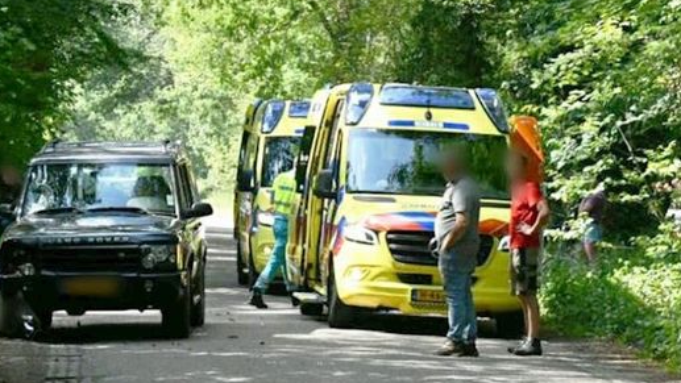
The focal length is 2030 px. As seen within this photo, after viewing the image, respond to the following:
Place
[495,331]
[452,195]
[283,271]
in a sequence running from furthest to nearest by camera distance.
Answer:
1. [283,271]
2. [495,331]
3. [452,195]

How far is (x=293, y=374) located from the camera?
17.2 metres

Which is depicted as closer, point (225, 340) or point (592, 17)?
point (225, 340)

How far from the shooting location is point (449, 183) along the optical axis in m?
19.7

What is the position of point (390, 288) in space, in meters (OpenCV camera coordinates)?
(0.54, 1.04, 21.72)

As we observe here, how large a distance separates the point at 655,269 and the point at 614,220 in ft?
37.5

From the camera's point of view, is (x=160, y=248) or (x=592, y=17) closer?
(x=160, y=248)

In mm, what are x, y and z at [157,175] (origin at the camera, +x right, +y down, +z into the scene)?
(-2031, -175, 22450)

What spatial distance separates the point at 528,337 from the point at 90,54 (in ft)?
40.3

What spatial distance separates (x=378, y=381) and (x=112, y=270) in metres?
4.76

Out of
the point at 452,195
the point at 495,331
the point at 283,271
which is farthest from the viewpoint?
the point at 283,271

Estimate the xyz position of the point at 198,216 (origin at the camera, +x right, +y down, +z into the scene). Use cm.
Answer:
(-154, 27, 2192)

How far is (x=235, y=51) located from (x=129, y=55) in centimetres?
3388

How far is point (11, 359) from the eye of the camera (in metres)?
18.8

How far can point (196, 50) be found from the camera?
69.1 metres

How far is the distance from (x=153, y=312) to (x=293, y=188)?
8.27ft

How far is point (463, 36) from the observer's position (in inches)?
1527

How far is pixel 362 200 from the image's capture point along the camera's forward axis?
22.3m

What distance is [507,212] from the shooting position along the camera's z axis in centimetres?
2234

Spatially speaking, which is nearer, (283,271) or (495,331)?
(495,331)

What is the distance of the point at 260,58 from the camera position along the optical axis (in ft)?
208

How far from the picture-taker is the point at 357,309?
22853mm

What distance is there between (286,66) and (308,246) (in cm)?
4033
